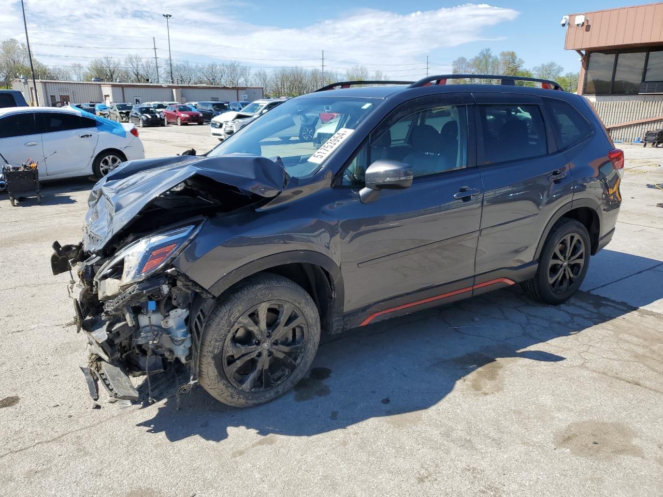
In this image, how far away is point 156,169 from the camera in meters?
3.58

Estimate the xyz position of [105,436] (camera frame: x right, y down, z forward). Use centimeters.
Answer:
(-129, 107, 287)

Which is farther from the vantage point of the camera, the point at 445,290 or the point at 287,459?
the point at 445,290

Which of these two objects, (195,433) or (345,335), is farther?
(345,335)

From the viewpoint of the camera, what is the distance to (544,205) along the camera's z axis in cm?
418

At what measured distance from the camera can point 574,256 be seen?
4.66 meters

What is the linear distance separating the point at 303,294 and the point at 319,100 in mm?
1732

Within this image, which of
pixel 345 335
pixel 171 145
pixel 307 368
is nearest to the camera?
pixel 307 368

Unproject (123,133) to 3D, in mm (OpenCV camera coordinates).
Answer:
(-4506, -2491, 10852)

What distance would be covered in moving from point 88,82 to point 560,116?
7478 cm

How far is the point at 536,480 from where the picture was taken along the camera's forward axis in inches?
99.4

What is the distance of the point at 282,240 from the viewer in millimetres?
2945

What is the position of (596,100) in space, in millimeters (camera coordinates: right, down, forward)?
(12640, -7066, 23906)

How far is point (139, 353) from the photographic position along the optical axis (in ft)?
9.23

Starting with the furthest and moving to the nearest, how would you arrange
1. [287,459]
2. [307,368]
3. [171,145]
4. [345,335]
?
[171,145] > [345,335] > [307,368] > [287,459]

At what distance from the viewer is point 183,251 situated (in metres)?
2.66

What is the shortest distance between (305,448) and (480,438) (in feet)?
3.25

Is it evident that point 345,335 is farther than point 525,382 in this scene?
Yes

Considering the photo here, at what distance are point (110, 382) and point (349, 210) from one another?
171 cm

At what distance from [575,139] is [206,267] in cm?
353

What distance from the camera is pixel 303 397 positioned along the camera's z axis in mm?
3250

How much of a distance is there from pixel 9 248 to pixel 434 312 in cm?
541

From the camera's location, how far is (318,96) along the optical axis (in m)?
4.13
